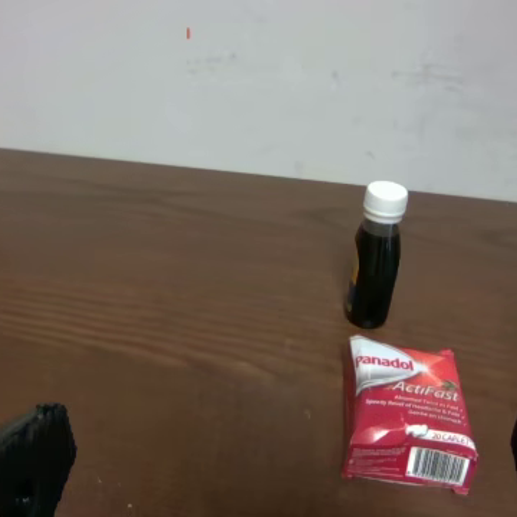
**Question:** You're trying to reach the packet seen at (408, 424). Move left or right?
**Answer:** right

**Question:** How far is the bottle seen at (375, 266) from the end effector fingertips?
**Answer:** roughly 255 millimetres

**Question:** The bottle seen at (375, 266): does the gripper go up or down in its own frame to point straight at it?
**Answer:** down

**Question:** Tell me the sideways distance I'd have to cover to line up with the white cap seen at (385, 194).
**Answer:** right: 71 millimetres

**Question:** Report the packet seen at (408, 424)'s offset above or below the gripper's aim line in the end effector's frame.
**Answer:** down: 119 millimetres

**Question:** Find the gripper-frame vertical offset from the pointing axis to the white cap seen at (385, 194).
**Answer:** down: 28 millimetres

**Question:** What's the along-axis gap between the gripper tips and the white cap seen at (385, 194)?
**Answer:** roughly 236 millimetres

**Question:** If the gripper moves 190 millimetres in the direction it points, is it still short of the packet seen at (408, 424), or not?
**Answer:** no

